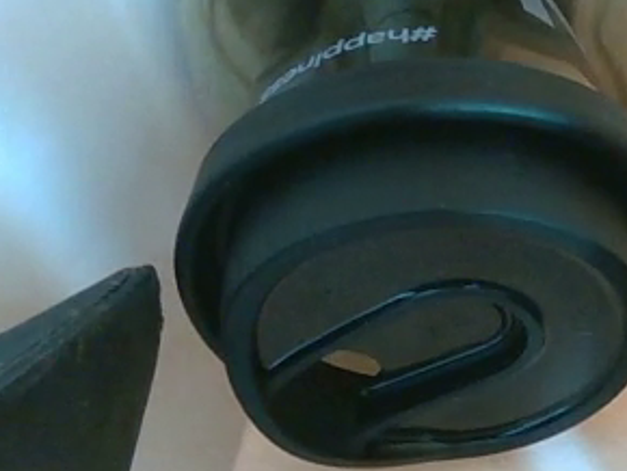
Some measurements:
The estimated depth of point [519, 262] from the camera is 12.5 cm.
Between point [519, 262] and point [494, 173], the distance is 1.4 cm.
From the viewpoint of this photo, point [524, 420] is 15.5 cm away.
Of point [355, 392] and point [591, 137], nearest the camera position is point [591, 137].
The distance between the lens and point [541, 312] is 13.2 cm.
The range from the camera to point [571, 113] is 12.6 cm.
